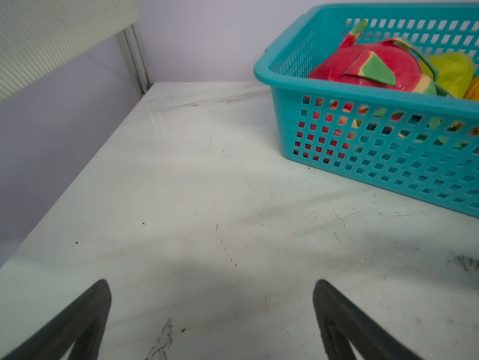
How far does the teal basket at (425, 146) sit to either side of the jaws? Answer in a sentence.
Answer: Measured left/right from the fingertips, the teal basket at (425, 146) sits 16.1 cm right.
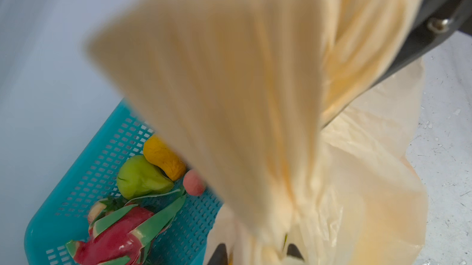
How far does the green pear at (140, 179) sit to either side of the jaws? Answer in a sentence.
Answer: Measured left/right from the fingertips, the green pear at (140, 179) sits 19.2 cm left.
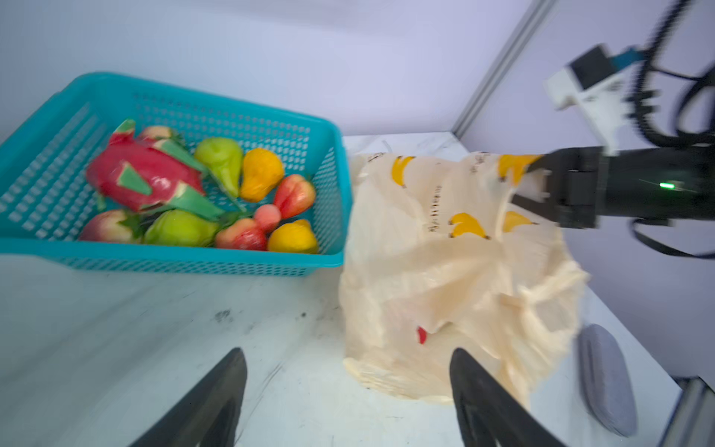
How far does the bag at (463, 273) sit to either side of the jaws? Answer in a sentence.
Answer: Measured left/right from the fingertips, the bag at (463, 273) sits 11.5 cm right.
